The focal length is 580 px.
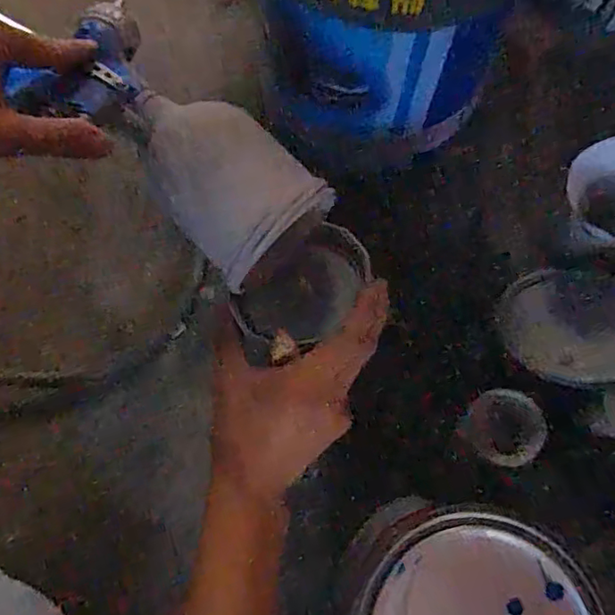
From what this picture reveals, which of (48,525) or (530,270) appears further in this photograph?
(530,270)

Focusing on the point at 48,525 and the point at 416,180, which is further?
the point at 416,180

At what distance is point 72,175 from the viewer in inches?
14.26

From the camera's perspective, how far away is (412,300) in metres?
0.583

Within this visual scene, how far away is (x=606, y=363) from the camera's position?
1.741 ft

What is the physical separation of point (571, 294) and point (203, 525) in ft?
1.346

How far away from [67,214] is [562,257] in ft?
1.538

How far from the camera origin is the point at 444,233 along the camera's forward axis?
0.597 meters

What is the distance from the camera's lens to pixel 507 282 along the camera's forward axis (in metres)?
0.582

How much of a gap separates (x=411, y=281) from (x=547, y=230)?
0.498 ft

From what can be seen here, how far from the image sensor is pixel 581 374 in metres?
0.528

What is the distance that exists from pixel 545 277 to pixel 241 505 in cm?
37.7

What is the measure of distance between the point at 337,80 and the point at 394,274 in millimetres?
197

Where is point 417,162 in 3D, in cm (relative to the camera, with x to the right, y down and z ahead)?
(11.6, -15.2, 59.4)

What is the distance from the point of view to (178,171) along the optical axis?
0.375 m

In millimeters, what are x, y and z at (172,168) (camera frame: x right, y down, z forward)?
(-87, -91, 373)

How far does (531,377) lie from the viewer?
537 millimetres

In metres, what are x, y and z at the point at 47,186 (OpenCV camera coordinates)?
(-0.161, -0.075, 0.360)

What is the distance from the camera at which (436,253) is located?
0.595 meters

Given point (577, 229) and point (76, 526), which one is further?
point (577, 229)
